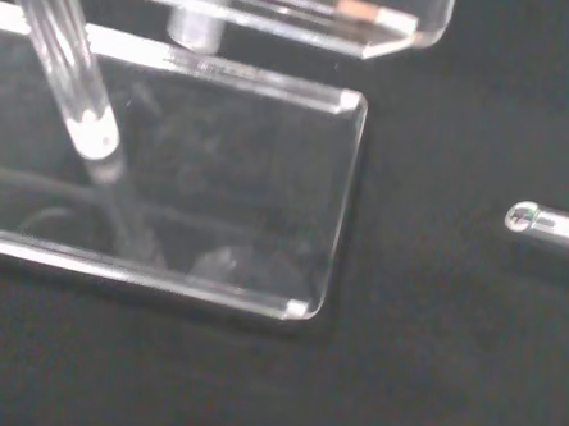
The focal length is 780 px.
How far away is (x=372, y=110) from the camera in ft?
1.07

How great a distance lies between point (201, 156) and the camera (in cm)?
31.1

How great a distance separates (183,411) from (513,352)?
0.404 feet

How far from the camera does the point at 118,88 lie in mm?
319

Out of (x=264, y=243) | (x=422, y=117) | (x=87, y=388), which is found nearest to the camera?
(x=87, y=388)

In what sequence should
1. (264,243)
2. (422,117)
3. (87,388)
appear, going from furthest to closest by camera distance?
(422,117) → (264,243) → (87,388)

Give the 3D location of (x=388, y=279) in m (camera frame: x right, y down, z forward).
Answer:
(0.040, 0.026, 0.301)

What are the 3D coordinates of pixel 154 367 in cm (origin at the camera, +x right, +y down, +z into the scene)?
(-4.6, 5.5, 28.4)

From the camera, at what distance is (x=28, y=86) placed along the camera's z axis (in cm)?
31.7

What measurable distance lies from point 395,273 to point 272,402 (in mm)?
67

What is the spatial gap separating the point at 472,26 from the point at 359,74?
5.9 cm

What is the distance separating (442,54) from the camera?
338mm

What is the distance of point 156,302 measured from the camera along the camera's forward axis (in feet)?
0.96

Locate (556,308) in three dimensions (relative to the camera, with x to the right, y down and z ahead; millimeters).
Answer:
(106, 37, 301)

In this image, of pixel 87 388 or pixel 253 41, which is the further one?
pixel 253 41

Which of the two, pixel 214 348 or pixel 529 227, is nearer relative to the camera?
pixel 214 348

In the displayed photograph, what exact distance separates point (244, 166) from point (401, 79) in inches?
3.13

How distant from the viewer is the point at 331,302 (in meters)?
0.30

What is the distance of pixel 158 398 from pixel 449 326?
0.359 ft

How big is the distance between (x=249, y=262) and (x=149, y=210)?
4.3cm

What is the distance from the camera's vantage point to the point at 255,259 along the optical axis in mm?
299

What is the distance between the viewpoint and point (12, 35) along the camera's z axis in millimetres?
324
